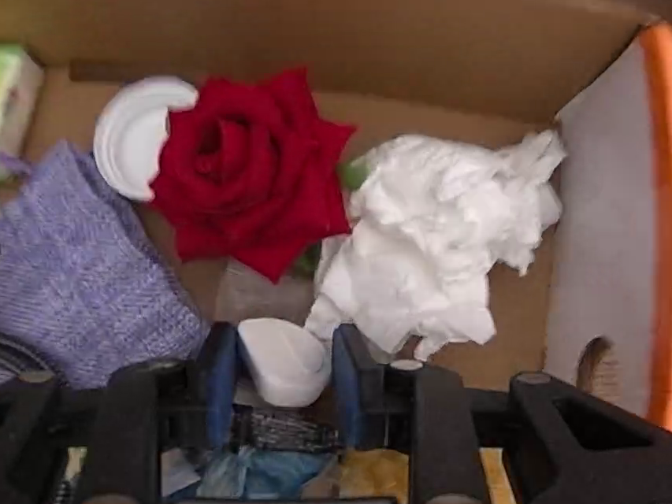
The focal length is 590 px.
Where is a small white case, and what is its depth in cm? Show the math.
Location: (285, 361)
Opposite edges: (284, 320), (284, 407)
Size in pixels = 407 - 320 = 87 px
True size ≈ 2.2 cm
Depth = focal length × true size / size in pixels = 590 × 2.2 / 87 = 14.9 cm
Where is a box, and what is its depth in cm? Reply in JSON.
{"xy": [670, 231], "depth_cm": 11.1}
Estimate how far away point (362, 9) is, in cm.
14.4
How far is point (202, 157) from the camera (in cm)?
15.6
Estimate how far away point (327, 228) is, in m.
0.16
